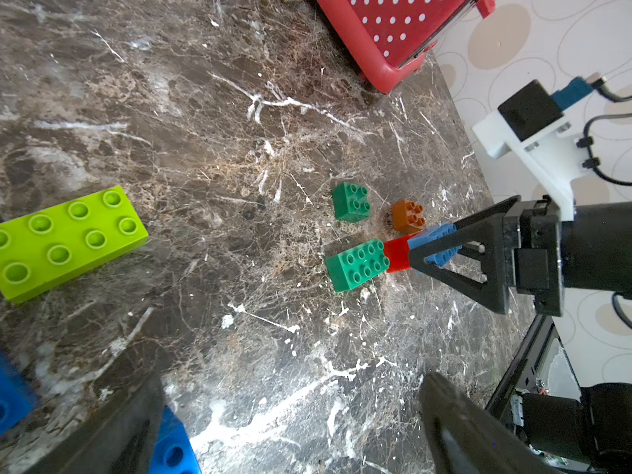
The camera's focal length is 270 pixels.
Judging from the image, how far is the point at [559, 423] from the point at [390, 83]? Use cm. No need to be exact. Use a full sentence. The 3D distance between the point at [559, 423] and the point at [390, 83] comes to 44 cm.
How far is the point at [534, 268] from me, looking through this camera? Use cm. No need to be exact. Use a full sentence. The point at [534, 268] has a depth from the camera of 20 cm.
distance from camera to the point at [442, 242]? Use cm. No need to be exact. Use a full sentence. Relative to the camera, the point at [442, 242] sits at a depth of 24 cm.
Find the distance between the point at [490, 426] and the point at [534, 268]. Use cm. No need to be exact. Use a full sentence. The real-world distance between the point at [490, 426] and the point at [534, 268] is approximately 16 cm.
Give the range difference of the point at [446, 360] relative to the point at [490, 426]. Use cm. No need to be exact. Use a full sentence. Depth-wise, the point at [446, 360] exceeds the point at [490, 426] by 26 cm.
